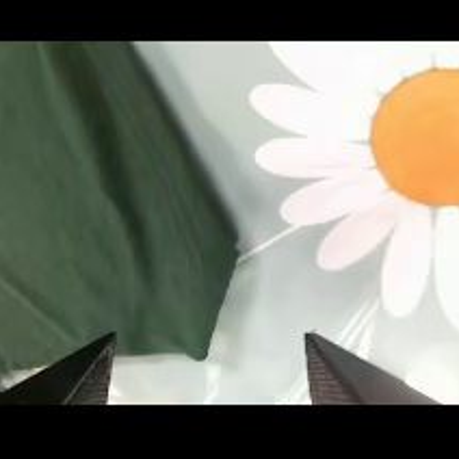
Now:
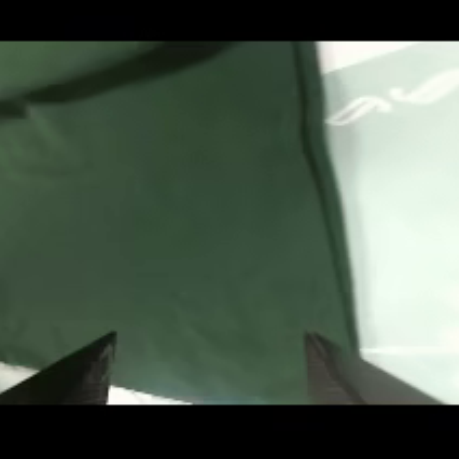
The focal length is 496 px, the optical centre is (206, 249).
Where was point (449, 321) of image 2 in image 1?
[293, 189]
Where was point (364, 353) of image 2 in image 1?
[249, 265]
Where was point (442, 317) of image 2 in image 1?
[285, 187]
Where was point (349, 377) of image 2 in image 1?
on the gripper
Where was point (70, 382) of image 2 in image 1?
on the gripper
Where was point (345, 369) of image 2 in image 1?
on the gripper
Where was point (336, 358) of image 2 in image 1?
on the gripper
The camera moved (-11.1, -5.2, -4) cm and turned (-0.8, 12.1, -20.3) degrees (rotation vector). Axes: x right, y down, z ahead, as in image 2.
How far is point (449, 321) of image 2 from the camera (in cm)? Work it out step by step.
Same point in image 1: (293, 189)
Lens distortion: small
Without the rotation = (293, 189) rotated by (0.8, -12.1, 20.3) degrees = (206, 198)
Shift in x = 206 - 449 = -243 px
Pixels from centre = 206 - 206 = 0 px
Depth = (focal length × move right - pixels from centre × move ahead) / shift = (496 × (-11.1) - 0 × (-4)) / (-243) = (-5505.6 - 0) / (-243) = -5505.6 / (-243) = 22.7 cm
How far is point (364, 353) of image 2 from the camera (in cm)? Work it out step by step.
Same point in image 1: (249, 265)
Lens distortion: small
Without the rotation = (249, 265) rotated by (0.8, -12.1, 20.3) degrees = (139, 254)
Shift in x = 139 - 364 = -225 px
Pixels from centre = 139 - 206 = -67 px
Depth = (focal length × move right - pixels from centre × move ahead) / shift = (496 × (-11.1) - (-67) × (-4)) / (-225) = (-5505.6 - 268) / (-225) = -5773.6 / (-225) = 25.7 cm
